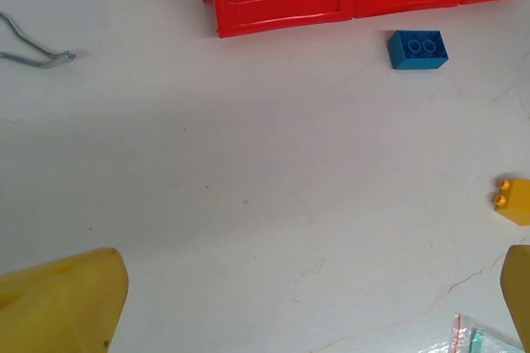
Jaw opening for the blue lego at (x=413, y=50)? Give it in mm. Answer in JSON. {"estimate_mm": 36}
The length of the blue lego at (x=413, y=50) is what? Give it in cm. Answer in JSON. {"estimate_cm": 5.3}
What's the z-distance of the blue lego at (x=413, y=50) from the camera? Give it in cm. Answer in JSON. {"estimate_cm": 35.3}
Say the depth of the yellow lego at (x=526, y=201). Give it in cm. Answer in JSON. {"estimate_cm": 31.8}
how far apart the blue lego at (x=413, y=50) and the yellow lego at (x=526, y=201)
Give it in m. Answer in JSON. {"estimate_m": 0.165}
